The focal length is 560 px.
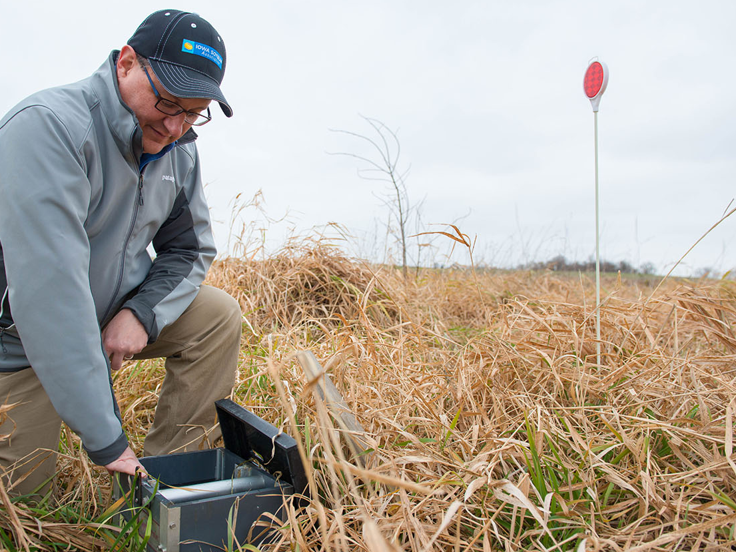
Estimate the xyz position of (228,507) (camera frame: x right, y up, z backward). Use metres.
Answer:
(-0.38, -0.63, -1.47)

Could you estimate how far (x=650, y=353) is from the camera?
92.3 inches

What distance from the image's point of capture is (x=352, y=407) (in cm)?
213

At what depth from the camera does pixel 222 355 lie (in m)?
2.20

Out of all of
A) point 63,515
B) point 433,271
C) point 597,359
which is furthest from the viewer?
point 433,271

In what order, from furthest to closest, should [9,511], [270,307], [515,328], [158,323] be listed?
[270,307] > [515,328] > [158,323] > [9,511]

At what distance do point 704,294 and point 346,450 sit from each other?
2.54 metres

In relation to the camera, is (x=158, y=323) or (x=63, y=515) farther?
(x=158, y=323)

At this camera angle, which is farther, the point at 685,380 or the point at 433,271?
the point at 433,271

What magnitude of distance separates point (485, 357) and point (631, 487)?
3.27 ft

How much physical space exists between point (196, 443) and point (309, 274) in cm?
237

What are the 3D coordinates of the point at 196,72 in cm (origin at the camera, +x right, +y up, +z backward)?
(-57, 67, -181)

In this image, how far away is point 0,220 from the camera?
1427 mm

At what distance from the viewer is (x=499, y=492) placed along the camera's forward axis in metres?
1.55

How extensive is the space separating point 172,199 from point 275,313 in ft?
5.79

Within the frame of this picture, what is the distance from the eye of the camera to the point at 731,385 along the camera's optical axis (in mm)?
2076

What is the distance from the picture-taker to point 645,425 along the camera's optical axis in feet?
5.87

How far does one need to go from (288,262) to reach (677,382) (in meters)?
2.94

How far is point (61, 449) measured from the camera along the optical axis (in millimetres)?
2044

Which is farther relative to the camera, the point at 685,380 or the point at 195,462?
the point at 685,380

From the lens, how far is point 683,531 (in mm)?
1419

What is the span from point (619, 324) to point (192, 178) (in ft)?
6.96

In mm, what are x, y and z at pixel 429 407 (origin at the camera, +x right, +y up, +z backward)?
(222, -482, -2046)
